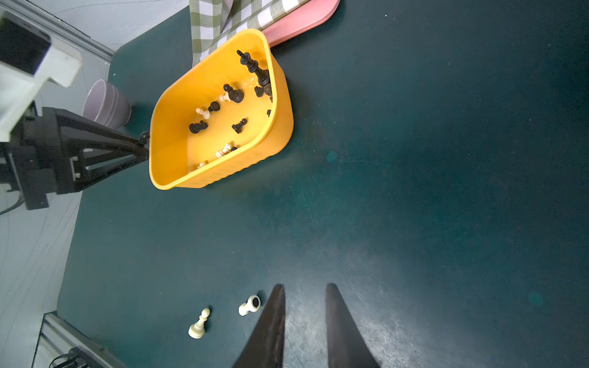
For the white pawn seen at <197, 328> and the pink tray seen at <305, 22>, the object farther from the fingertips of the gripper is the pink tray.
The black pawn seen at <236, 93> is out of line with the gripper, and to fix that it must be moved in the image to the right.
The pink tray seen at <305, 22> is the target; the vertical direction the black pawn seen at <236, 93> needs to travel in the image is up.
